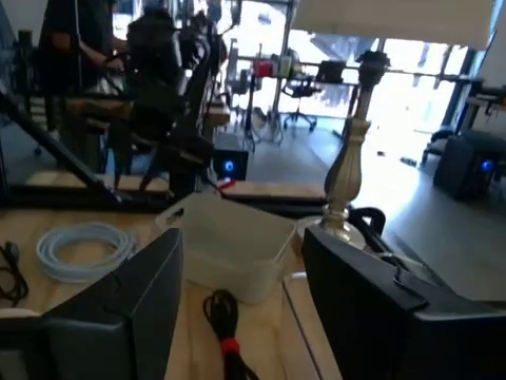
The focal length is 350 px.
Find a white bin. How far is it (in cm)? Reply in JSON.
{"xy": [237, 236], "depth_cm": 59.8}
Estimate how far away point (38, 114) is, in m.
1.713
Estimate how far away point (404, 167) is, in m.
3.983
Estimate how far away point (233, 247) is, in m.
0.605
